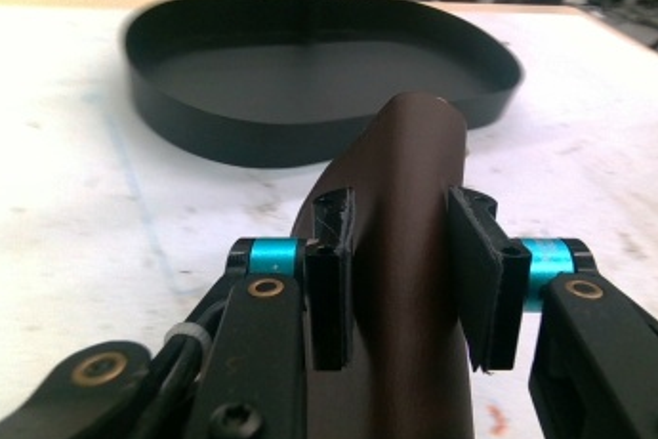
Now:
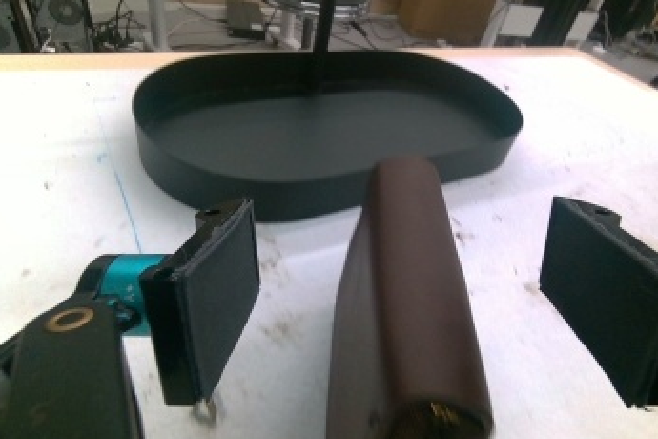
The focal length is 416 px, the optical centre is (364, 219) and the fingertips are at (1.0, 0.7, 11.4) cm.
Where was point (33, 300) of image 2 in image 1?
[29, 238]
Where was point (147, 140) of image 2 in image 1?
[142, 81]
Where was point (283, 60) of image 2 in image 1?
[278, 5]
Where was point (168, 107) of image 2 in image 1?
[162, 49]
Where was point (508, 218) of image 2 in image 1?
[505, 171]
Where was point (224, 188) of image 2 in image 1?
[220, 130]
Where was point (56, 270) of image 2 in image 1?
[49, 209]
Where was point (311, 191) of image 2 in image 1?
[310, 137]
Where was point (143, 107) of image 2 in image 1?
[136, 48]
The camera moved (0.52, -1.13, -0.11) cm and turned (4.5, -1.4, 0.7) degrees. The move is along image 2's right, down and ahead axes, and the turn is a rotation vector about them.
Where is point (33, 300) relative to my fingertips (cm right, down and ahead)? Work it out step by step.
Match in image 1: (29, 238)
Lens distortion: small
Corrected for the turn = (29, 238) rotated by (-4.5, 1.4, -0.7) degrees = (44, 274)
Disparity in y = 274 - 300 = -26 px
Pixels from centre = 274 - 219 = 55 px
Depth = (focal length × move down - pixels from centre × move ahead) / disparity = (416 × (-1.13) - 55 × (-0.11)) / (-26) = (-470.08 - (-6.05)) / (-26) = -464.03 / (-26) = 17.8 cm
Right of the camera ≈ -14.4 cm
Down from the camera ≈ 3.5 cm
Offset = (right, down, depth) - fingertips = (-14.4, 3.5, 17.8) - (1.0, 0.7, 11.4) = (-15.4, 2.8, 6.4) cm
Would closing now pinch that exact spot? no
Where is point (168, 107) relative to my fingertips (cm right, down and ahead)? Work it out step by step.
Match in image 1: (162, 49)
Lens distortion: small
Corrected for the turn = (162, 49) rotated by (-4.5, 1.4, -0.7) degrees = (178, 90)
Disparity in y = 90 - 107 = -17 px
Pixels from centre = 90 - 219 = -129 px
Depth = (focal length × move down - pixels from centre × move ahead) / disparity = (416 × (-1.13) - (-129) × (-0.11)) / (-17) = (-470.08 - 14.19) / (-17) = -484.27 / (-17) = 28.5 cm
Right of the camera = (x - centre x) × depth / focal length = (168 - 364) × 28.5 / 416 = -13.4 cm
Down from the camera = (y - centre y) × depth / focal length = (107 - 219) × 28.5 / 416 = -7.7 cm
Offset = (right, down, depth) - fingertips = (-13.4, -7.7, 28.5) - (1.0, 0.7, 11.4) = (-14.4, -8.4, 17.1) cm
Would closing now pinch that exact spot? no
